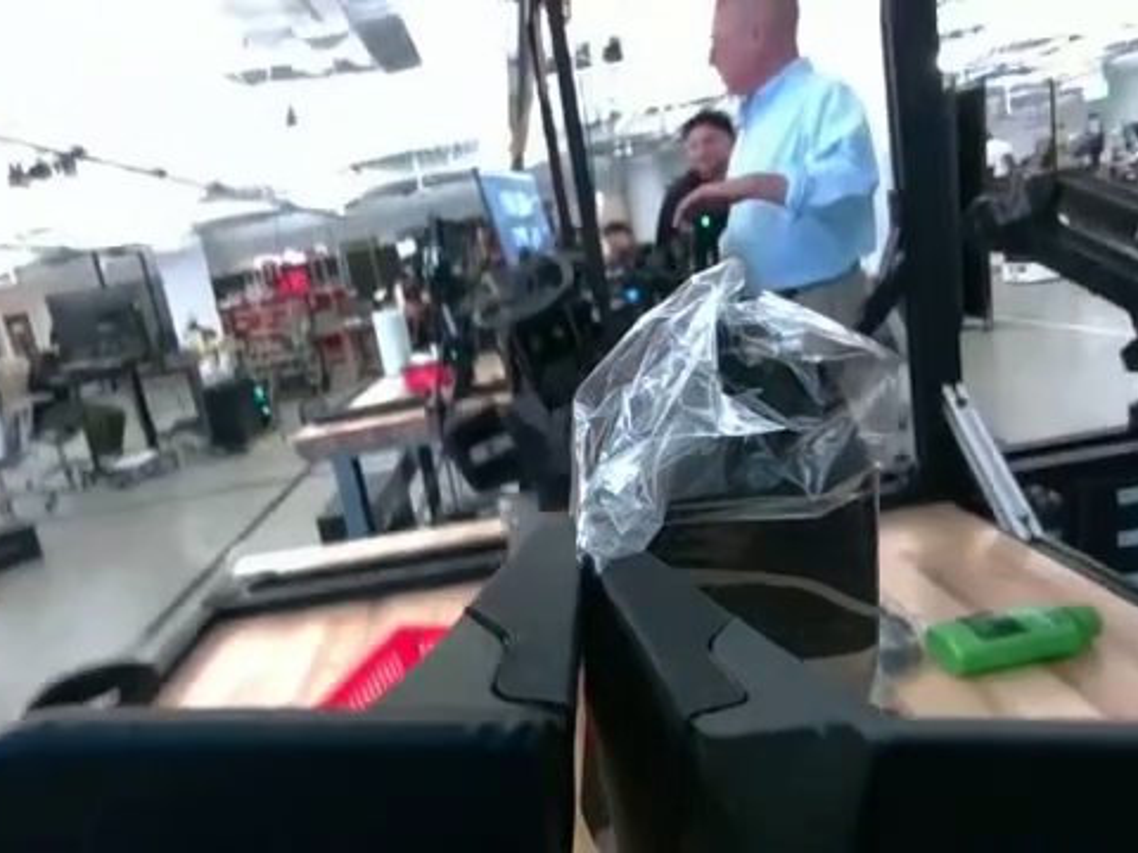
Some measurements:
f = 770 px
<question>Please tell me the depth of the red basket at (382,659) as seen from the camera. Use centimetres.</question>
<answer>53.9</answer>
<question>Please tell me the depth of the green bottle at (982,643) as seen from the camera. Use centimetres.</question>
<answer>46.7</answer>
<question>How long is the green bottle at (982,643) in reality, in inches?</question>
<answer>4.1</answer>
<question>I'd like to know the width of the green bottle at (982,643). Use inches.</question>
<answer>1.3</answer>
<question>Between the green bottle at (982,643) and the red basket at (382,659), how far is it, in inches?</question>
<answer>15.2</answer>
